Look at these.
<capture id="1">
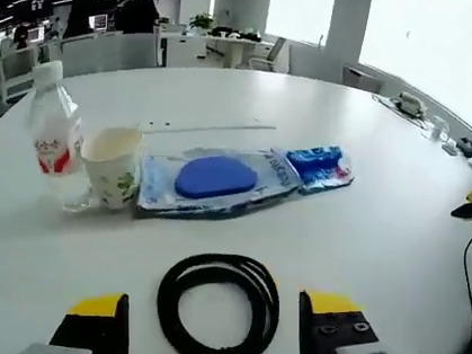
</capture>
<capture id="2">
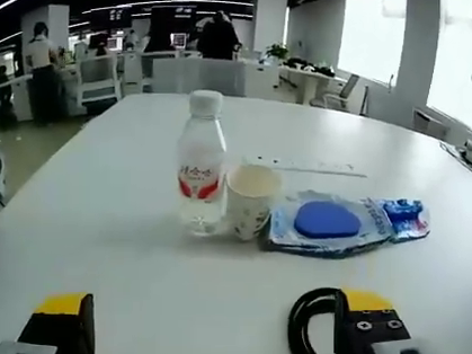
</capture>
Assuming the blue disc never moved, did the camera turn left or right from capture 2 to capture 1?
right

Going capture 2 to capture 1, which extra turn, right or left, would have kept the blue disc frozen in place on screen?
left

